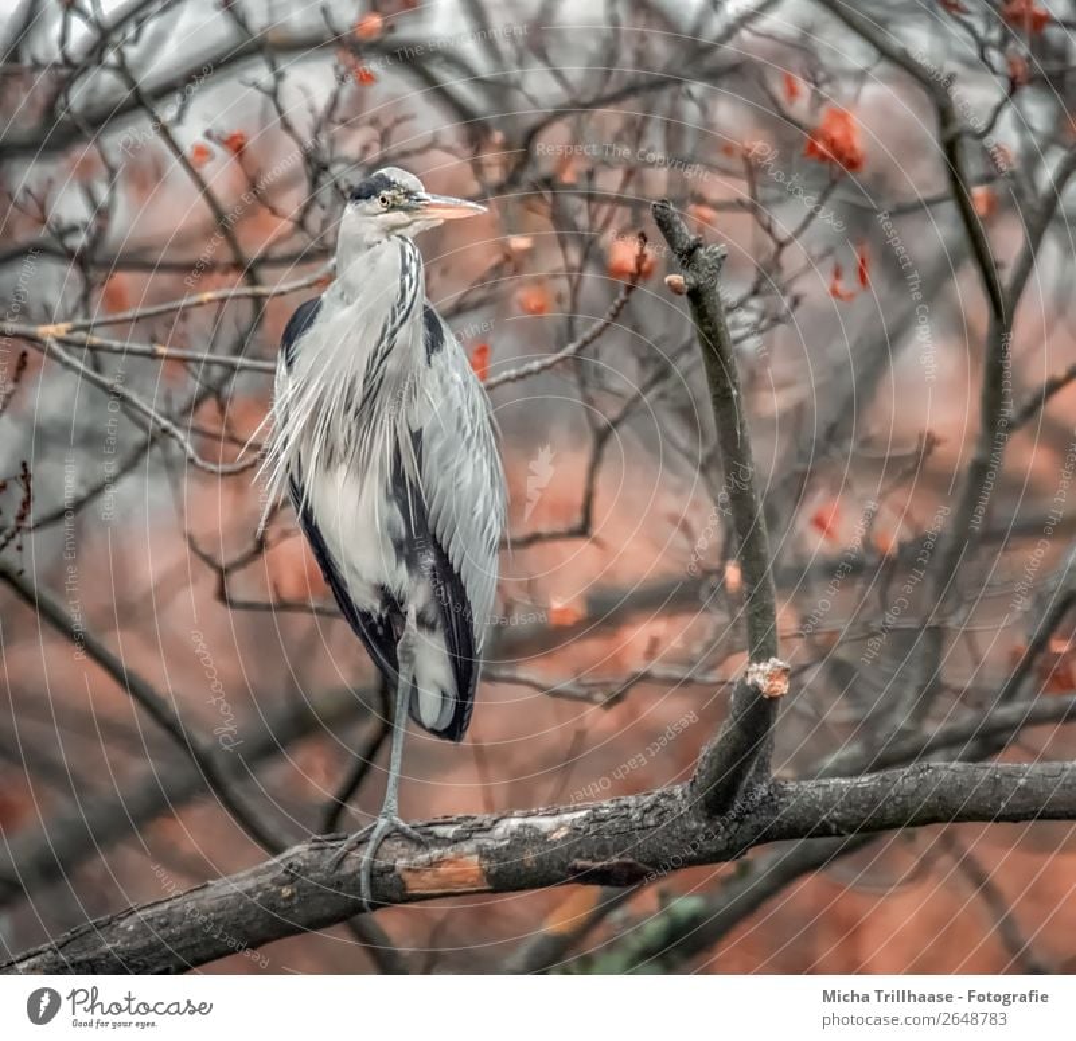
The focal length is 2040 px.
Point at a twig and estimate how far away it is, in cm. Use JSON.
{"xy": [751, 529], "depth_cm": 195.1}
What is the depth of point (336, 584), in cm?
237.3
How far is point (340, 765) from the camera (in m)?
2.401
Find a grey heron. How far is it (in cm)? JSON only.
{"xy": [392, 470], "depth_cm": 235.3}
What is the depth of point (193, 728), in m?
2.351
